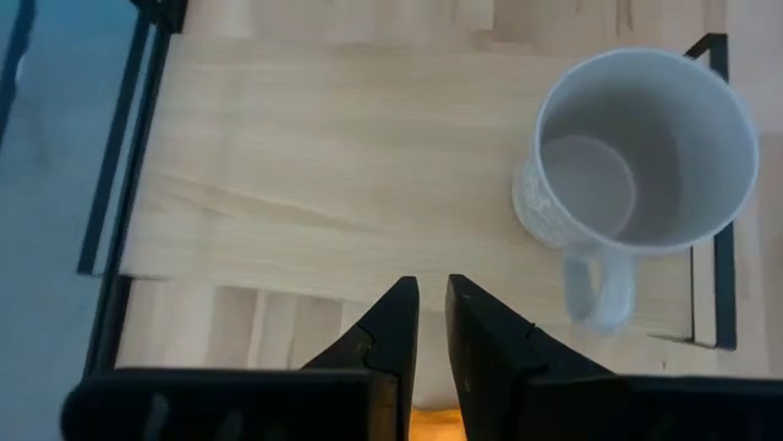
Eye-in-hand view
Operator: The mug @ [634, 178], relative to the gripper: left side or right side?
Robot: right
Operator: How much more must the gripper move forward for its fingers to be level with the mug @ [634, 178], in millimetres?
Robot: 160 millimetres
